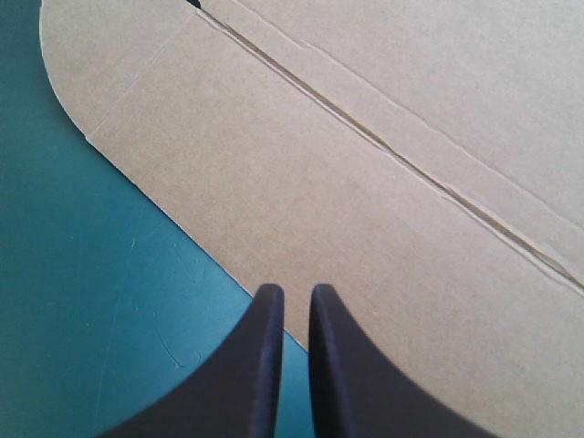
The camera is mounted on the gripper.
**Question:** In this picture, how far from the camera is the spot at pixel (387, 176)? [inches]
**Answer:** 9.7 inches.

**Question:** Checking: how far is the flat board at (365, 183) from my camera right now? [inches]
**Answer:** 9.6 inches.

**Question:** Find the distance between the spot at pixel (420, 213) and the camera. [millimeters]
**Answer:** 236 millimeters.

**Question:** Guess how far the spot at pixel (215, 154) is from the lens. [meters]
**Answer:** 0.253 meters.

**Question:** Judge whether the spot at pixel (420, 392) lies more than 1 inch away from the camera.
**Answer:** Yes.

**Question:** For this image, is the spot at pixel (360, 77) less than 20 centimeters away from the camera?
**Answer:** No.

